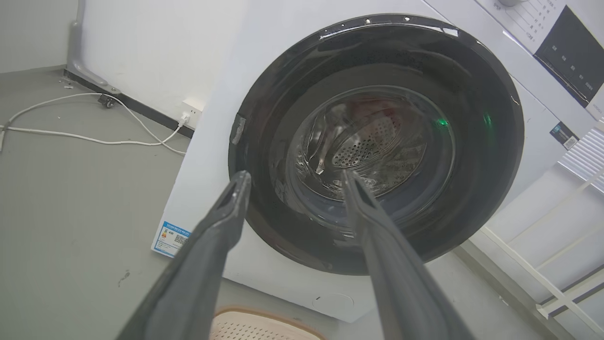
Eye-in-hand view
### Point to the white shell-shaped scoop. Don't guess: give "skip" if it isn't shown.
skip

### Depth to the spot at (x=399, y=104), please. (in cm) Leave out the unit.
40.0

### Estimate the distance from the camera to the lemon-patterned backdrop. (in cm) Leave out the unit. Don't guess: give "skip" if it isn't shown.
skip

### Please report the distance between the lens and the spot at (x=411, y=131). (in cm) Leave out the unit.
42.9

